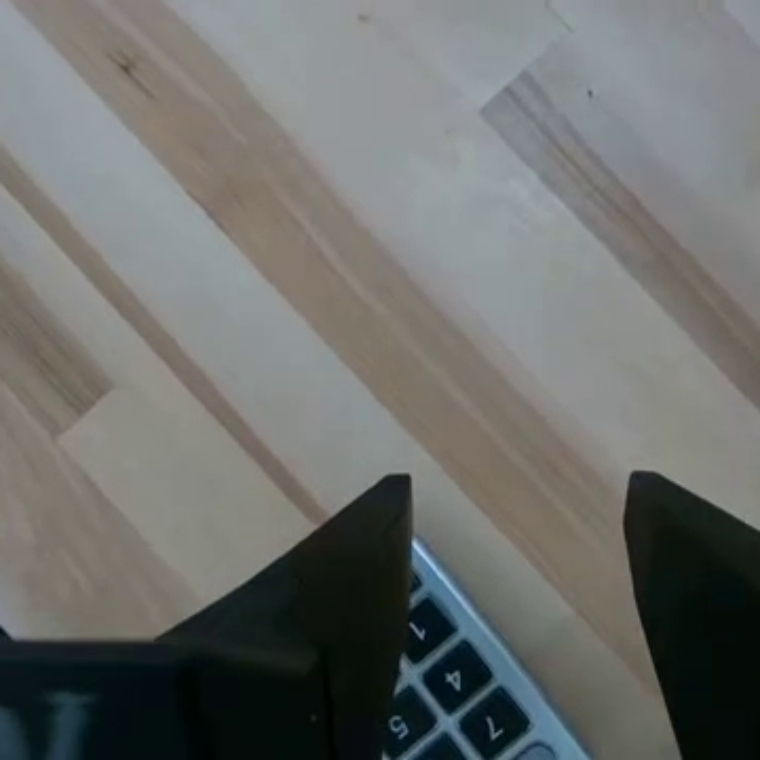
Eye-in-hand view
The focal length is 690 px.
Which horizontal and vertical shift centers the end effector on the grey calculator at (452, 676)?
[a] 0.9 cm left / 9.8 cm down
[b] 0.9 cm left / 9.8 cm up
a
